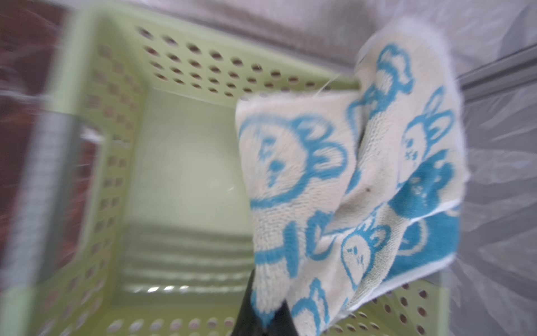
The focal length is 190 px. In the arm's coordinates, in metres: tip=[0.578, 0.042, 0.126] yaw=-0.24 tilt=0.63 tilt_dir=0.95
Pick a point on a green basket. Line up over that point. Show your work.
Green basket: pixel (116, 145)
Going straight down, the gripper lands at: (232, 233)
Error right in the image ≈ -0.093 m
Error up in the image ≈ 0.072 m
Image right, in the arm's axes = (cos(yaw), sin(yaw)) = (cos(-0.24), sin(-0.24)) = (0.971, -0.238)
Image up, in the arm's axes = (-sin(yaw), cos(yaw)) = (0.238, 0.971)
Move = error right · image right + error up · image up = -0.093 · (0.971, -0.238) + 0.072 · (0.238, 0.971) = (-0.073, 0.092) m
Goal = tip + move = (0.578, 0.042) + (-0.073, 0.092) = (0.505, 0.134) m
Length of the move = √((-0.073)² + 0.092²) = 0.117 m
Lined up before moving (within 0.02 m)? 0.117 ≥ 0.02, so no
